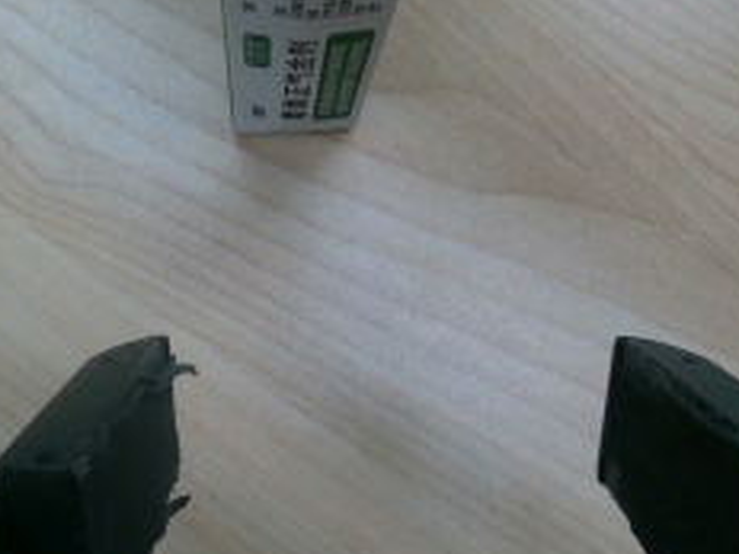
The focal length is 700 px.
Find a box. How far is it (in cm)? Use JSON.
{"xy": [305, 8], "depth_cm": 10.7}
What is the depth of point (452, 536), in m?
0.15
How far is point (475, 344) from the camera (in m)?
0.16
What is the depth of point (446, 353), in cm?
15.8
